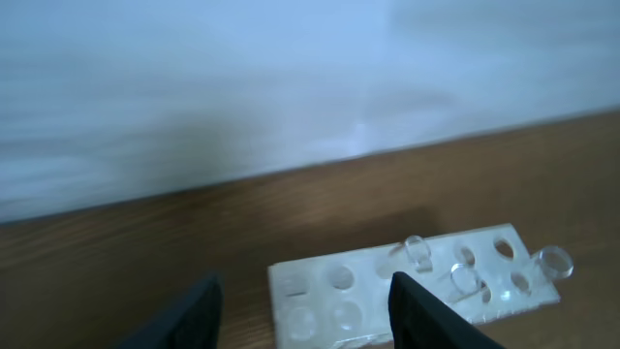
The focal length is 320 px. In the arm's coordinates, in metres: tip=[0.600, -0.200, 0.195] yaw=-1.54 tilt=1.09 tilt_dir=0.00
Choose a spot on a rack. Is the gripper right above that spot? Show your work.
Rack: at (370, 282)
Spot straight below the gripper: (299, 343)
Gap right in the image: about 0.044 m
Gap up in the image: about 0.038 m
Image right, in the arm's axes = (cos(yaw), sin(yaw)) = (cos(-1.54), sin(-1.54)) = (0.031, -1.000)
Image up, in the arm's axes = (-sin(yaw), cos(yaw)) = (1.000, 0.031)
Move = gap right * image right + gap up * image up = 0.044 * (0.031, -1.000) + 0.038 * (1.000, 0.031) = (0.039, -0.043) m
Target = tip + move = (0.600, -0.200) + (0.039, -0.043) = (0.639, -0.243) m
Length of the move = sqrt(0.039^2 + (-0.043)^2) = 0.058 m
Lined up (within 0.02 m)? 0.058 >= 0.02, so no
